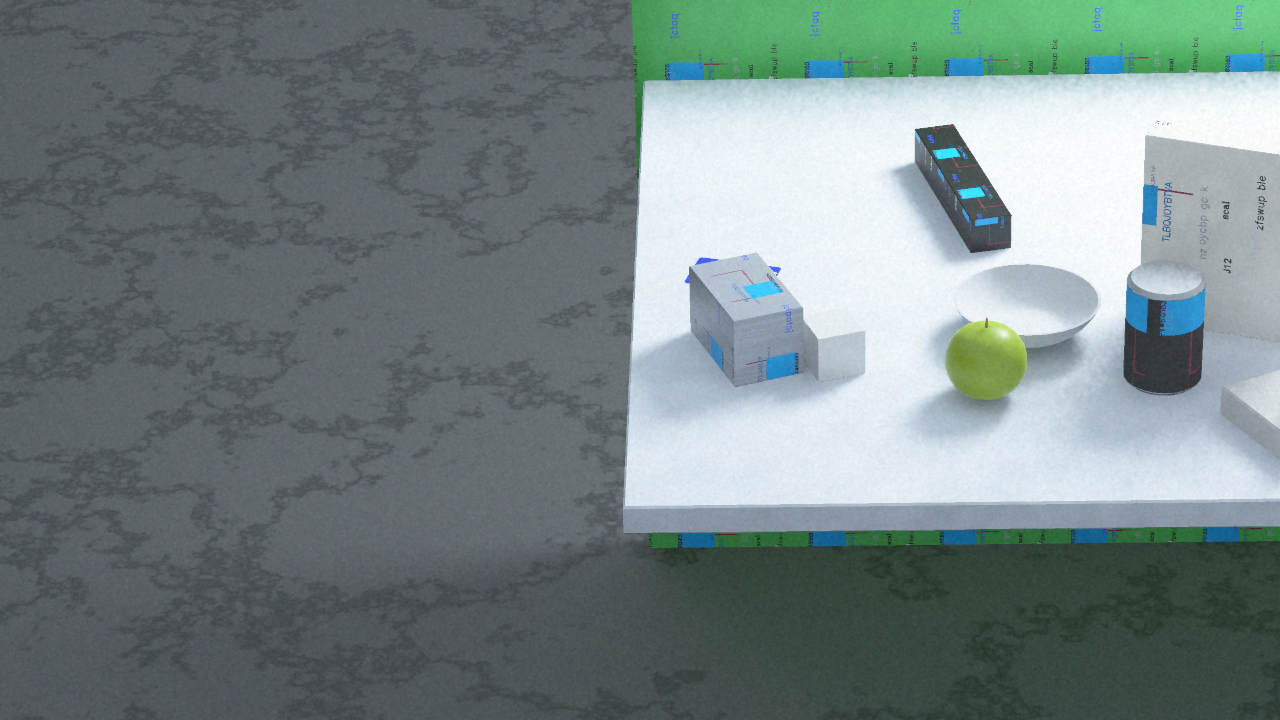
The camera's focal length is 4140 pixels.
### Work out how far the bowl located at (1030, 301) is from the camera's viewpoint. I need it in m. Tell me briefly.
It's 4.07 m away.

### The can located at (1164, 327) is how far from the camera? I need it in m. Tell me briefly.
3.88 m.

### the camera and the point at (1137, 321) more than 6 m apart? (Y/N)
N.

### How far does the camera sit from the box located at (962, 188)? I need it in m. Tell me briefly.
That's 4.21 m.

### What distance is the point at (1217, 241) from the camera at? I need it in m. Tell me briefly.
About 3.97 m from the camera.

